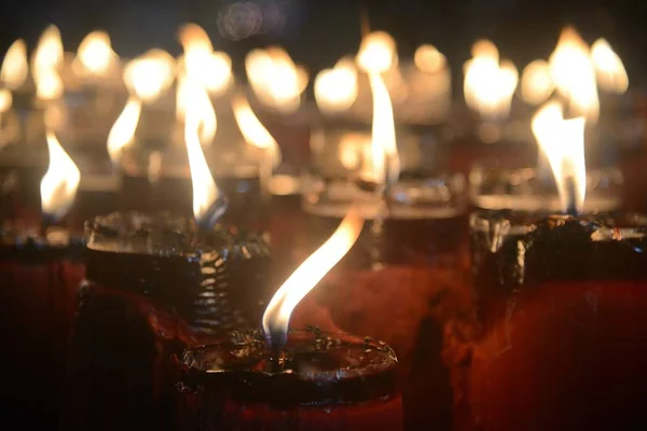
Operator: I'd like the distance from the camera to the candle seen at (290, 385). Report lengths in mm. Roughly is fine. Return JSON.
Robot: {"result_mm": 410}
